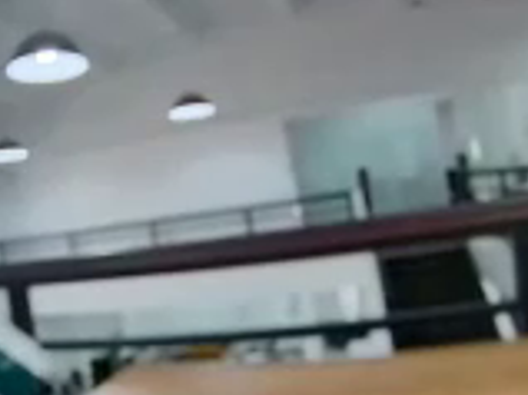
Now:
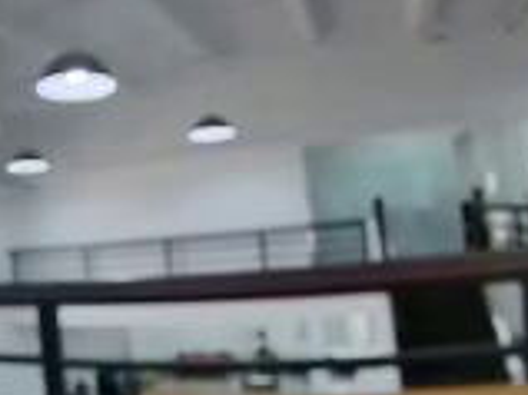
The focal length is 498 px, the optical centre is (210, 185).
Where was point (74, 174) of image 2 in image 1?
[55, 160]
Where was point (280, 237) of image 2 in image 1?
[266, 212]
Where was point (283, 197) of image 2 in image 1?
[267, 173]
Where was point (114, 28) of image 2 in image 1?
[85, 7]
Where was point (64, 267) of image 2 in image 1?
[49, 252]
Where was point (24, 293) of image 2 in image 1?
[4, 274]
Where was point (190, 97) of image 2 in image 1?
[168, 75]
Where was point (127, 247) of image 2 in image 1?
[113, 231]
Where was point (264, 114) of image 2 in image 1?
[243, 89]
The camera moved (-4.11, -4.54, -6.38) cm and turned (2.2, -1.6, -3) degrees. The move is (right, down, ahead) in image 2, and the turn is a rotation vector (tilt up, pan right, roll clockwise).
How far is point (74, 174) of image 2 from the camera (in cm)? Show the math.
Match in image 1: (55, 160)
Lens distortion: small
Without the rotation = (55, 160) rotated by (-2.2, 1.6, 3) degrees = (71, 172)
Shift in x = 71 - 74 = -3 px, too small to triangulate
Estimated depth ≈ 727.0 cm
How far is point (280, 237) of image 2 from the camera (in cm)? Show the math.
Match in image 1: (266, 212)
Lens distortion: small
Without the rotation = (266, 212) rotated by (-2.2, 1.6, 3) degrees = (278, 235)
Shift in x = 278 - 280 = -2 px, too small to triangulate
Estimated depth ≈ 642.1 cm
